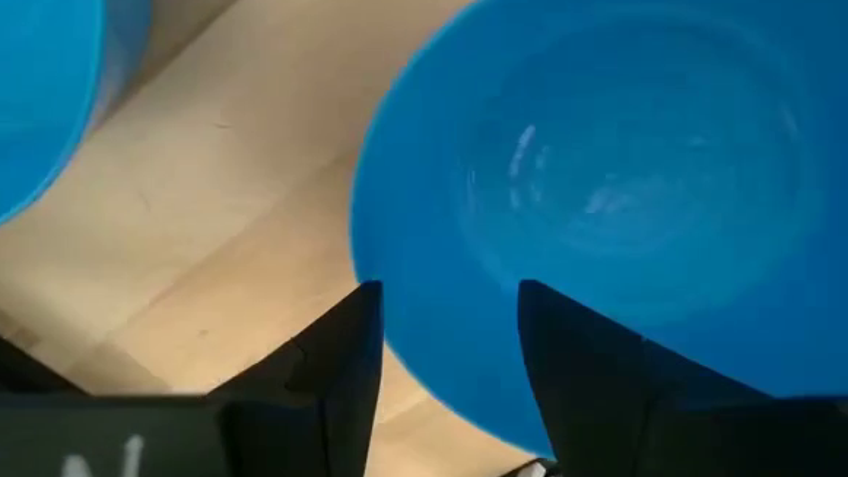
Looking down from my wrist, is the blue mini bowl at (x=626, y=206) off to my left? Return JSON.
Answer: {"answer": false}
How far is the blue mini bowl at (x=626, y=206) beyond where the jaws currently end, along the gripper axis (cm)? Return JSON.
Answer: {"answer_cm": 3}
